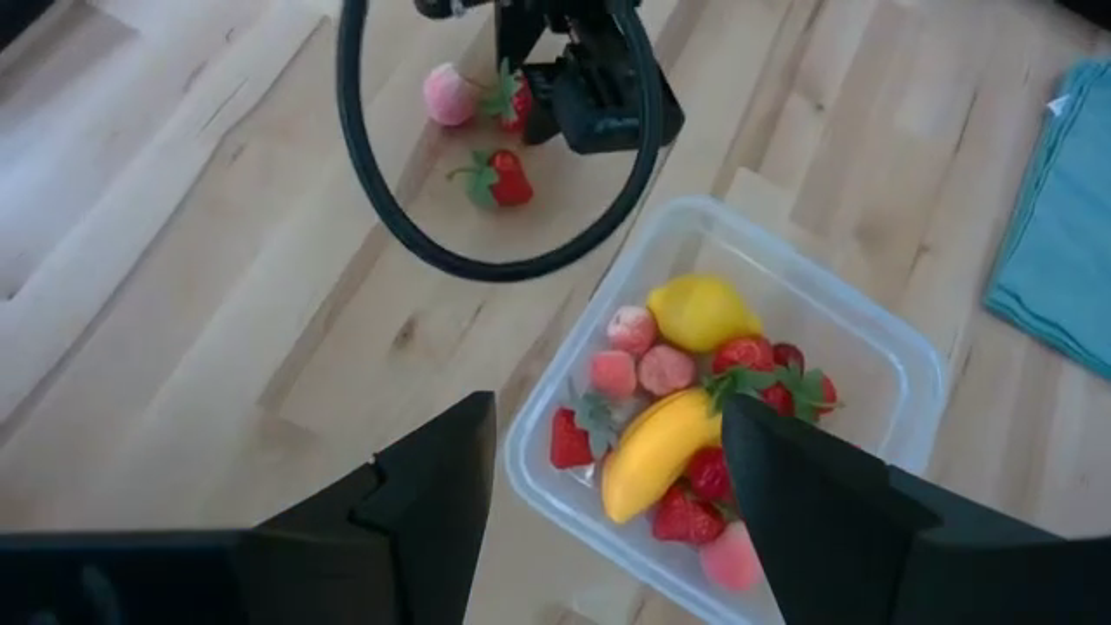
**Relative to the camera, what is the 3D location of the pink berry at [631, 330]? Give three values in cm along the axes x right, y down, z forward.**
[3.8, 0.7, 30.2]

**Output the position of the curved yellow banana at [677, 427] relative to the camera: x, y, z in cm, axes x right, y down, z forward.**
[5.9, 5.5, 28.0]

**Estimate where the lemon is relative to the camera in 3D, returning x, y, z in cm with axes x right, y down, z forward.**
[7.3, -0.4, 29.5]

